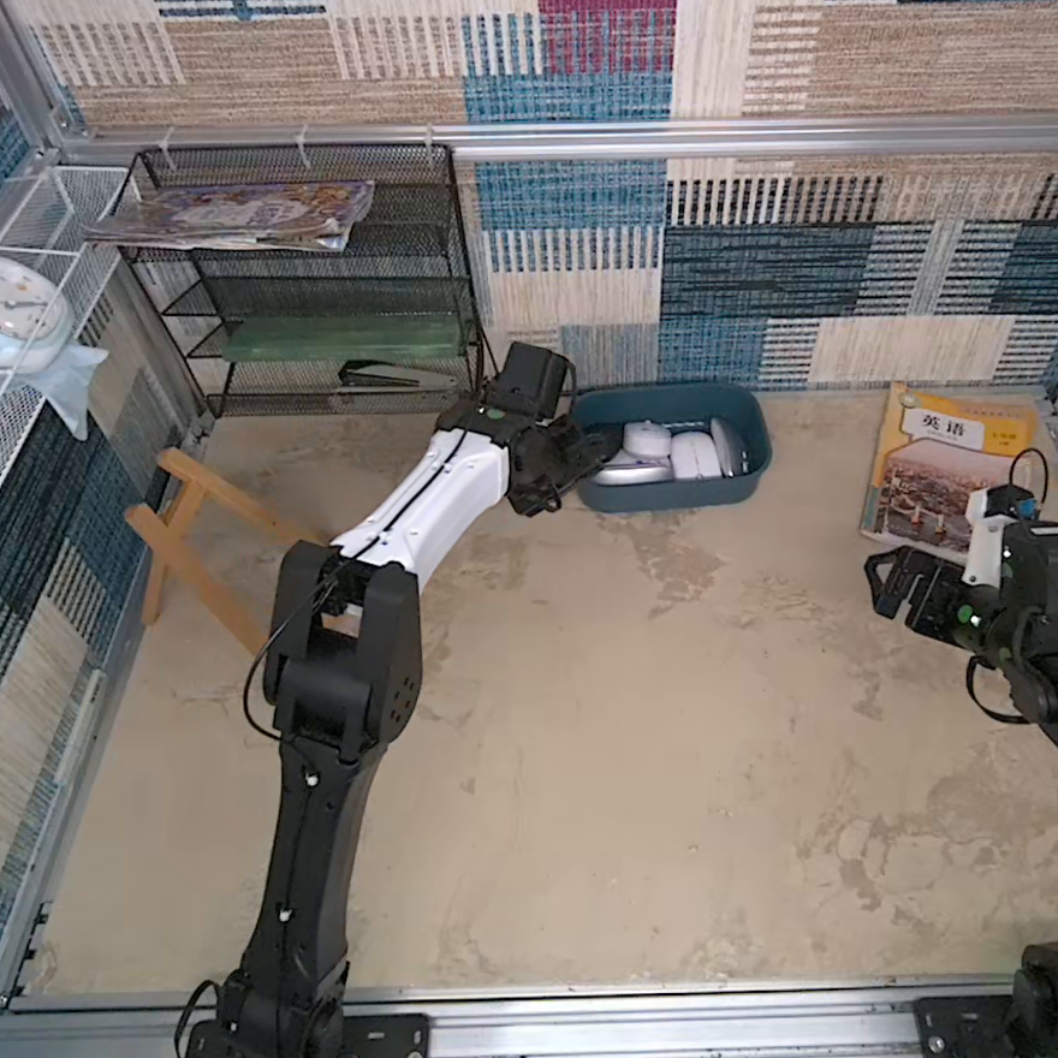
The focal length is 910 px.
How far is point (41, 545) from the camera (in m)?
0.93
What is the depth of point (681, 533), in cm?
109.3
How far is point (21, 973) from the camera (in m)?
0.81
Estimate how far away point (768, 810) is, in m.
0.89
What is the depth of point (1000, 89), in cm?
93.9
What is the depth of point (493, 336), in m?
1.17
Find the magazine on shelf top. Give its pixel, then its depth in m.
(235, 208), 0.918 m
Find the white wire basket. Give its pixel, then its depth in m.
(13, 307), 0.767 m
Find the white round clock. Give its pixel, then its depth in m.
(3, 309), 0.762 m
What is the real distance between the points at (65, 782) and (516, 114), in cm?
84.0
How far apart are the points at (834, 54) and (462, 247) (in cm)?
44.1
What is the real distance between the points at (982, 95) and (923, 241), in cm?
18.3
